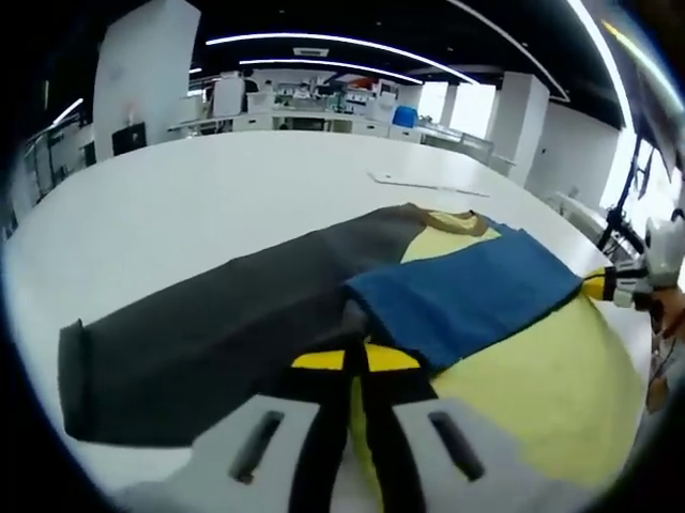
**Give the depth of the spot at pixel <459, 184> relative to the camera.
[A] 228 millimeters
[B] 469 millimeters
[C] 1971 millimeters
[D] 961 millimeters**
[B] 469 millimeters

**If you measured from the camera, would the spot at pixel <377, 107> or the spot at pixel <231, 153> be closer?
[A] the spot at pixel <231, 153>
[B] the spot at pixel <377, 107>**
[A] the spot at pixel <231, 153>

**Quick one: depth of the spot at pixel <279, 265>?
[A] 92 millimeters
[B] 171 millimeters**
[B] 171 millimeters

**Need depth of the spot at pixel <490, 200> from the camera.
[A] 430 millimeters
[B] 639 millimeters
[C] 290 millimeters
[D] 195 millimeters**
[A] 430 millimeters

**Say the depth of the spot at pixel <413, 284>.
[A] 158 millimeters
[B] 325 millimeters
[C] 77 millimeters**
[A] 158 millimeters

